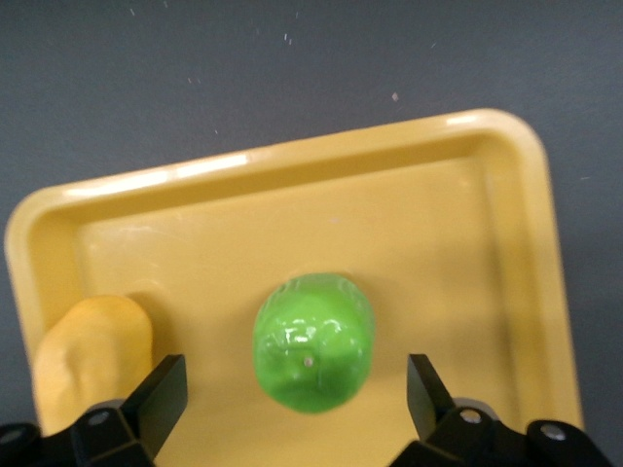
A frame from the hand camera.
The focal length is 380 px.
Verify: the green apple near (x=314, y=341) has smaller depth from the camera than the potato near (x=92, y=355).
yes
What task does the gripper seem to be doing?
Reaching to pick up an object
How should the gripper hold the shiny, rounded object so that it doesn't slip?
Grip both sides around its middle
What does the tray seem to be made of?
Smooth plastic
